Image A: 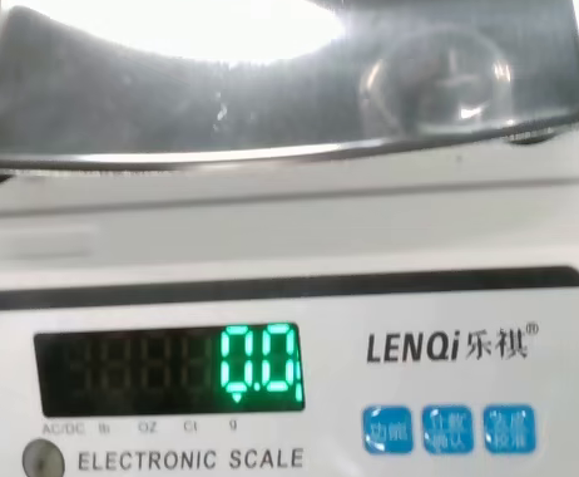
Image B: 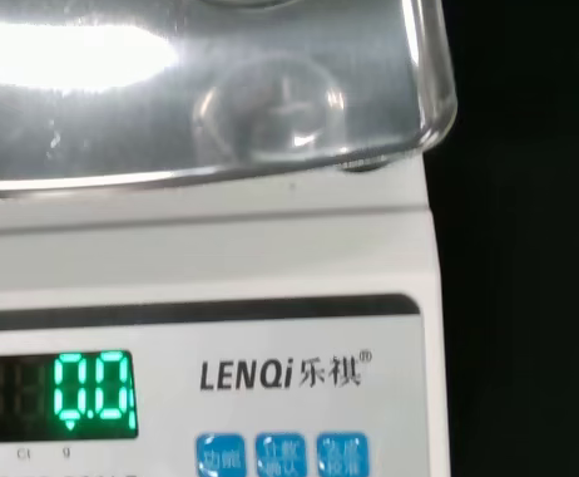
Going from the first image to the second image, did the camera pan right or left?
Right.
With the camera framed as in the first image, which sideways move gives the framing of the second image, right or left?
Right.
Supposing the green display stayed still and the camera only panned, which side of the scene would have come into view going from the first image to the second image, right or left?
Right.
